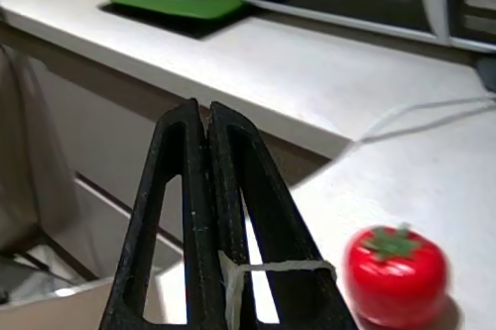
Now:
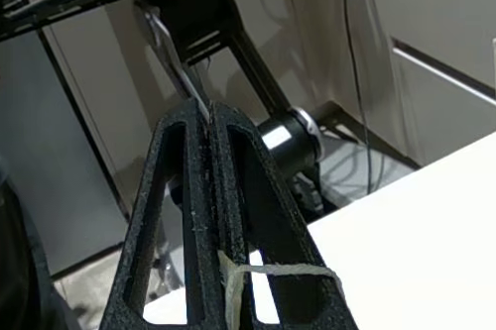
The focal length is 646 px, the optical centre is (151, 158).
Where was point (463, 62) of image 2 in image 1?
[130, 199]
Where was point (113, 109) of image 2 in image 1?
out of view
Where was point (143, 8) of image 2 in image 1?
out of view
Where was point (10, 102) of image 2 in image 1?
out of view
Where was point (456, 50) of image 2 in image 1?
[124, 187]
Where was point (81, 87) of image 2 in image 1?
out of view
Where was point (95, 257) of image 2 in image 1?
out of view
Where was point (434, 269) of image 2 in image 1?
out of view
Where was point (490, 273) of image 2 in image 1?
out of view
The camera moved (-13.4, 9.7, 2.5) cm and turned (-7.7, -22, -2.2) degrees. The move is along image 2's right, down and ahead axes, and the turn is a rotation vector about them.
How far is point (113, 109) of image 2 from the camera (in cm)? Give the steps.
Match in image 1: out of view, so can't triangulate
Depth by eye ≈ 177.1 cm
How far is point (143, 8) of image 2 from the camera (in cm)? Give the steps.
Match in image 1: out of view, so can't triangulate
Depth by eye ≈ 124.5 cm
